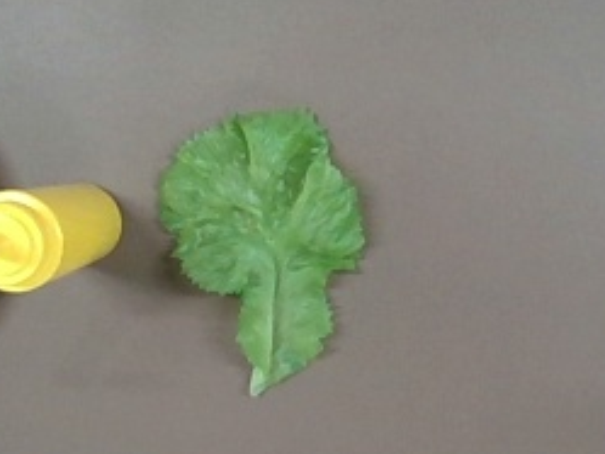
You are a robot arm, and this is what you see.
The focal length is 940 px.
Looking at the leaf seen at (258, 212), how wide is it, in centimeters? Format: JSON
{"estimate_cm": 10.9}
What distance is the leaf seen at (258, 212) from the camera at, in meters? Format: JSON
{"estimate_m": 0.555}
